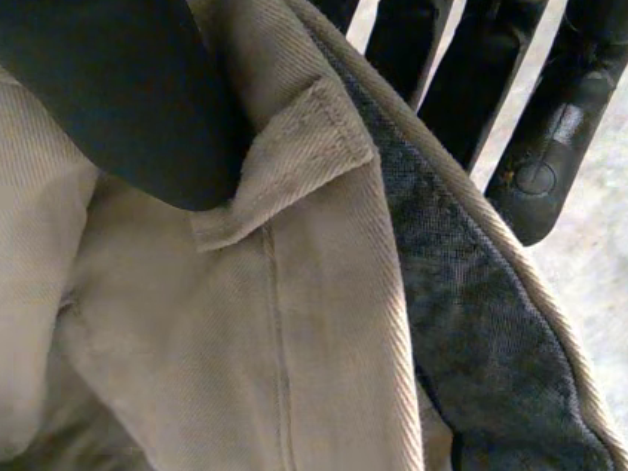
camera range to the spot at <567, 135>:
117 millimeters.
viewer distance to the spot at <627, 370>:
618 millimeters.
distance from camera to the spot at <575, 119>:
116 millimeters.
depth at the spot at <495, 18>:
124 millimeters.
